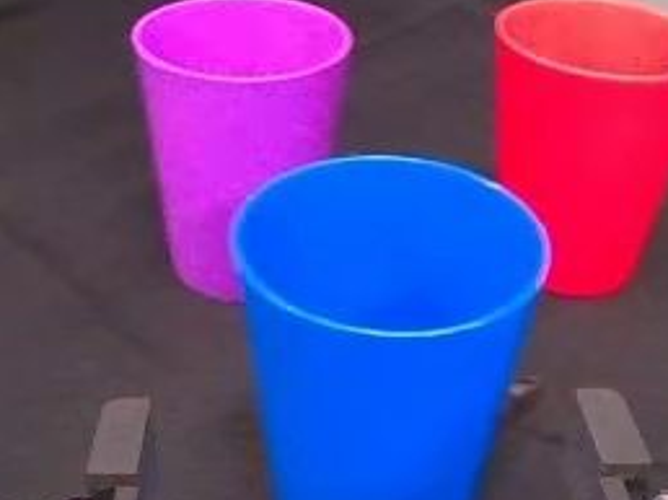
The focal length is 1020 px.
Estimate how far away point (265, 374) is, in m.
0.207
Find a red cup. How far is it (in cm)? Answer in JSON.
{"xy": [601, 79], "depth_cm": 28.0}
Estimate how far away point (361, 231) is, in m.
0.243
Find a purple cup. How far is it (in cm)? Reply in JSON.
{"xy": [198, 79], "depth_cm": 27.3}
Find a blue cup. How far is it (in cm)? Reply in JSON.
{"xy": [394, 273], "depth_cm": 24.7}
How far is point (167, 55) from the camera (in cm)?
31.6
